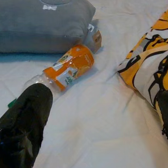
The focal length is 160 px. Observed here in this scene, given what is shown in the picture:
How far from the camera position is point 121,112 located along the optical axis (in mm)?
263

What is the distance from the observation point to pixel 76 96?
0.304 metres

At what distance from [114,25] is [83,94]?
0.298 meters

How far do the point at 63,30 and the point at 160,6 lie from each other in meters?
0.439

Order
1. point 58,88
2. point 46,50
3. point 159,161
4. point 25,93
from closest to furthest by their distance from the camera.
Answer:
point 25,93 → point 159,161 → point 58,88 → point 46,50

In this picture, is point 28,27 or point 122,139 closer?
point 122,139

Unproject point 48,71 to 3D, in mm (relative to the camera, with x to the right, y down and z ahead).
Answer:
(-64, -22, 296)

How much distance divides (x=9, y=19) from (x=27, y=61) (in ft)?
0.341

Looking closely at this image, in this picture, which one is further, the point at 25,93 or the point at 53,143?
the point at 53,143

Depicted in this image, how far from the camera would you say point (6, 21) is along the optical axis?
337mm

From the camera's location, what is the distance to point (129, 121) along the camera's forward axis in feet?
0.817

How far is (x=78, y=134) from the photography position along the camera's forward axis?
248 mm

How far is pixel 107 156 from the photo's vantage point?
218mm

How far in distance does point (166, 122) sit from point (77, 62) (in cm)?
23.9

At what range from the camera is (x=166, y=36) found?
0.387 metres

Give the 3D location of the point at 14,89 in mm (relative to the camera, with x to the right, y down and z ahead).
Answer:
(-144, 11, 339)

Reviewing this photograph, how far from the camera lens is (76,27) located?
12.35 inches

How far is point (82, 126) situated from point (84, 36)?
0.597ft

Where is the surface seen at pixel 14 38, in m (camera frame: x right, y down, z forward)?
(-0.156, -0.101, 0.364)

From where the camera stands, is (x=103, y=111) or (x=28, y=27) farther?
(x=28, y=27)

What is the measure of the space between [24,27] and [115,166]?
30.4 centimetres

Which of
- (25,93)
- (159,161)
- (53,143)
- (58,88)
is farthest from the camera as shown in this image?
(58,88)

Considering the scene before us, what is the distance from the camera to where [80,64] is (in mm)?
318
